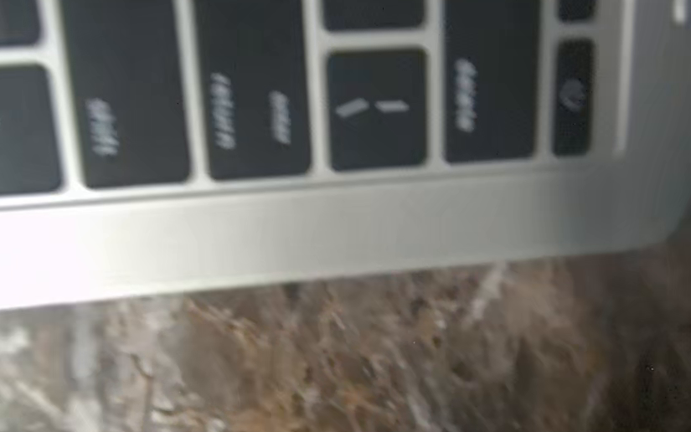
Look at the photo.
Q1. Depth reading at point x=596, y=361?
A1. 11.2 cm

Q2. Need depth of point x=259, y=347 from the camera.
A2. 9.8 cm

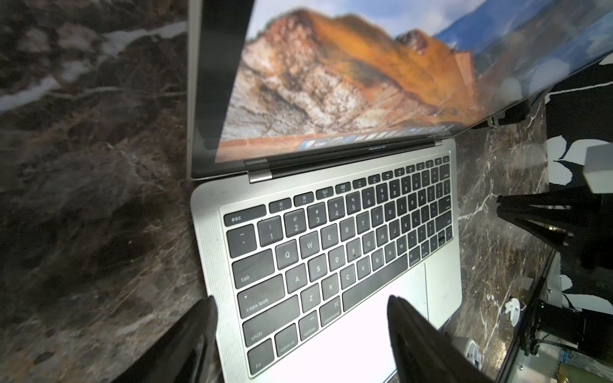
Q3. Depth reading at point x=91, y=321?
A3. 10.0 cm

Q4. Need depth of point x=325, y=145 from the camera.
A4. 14.0 cm

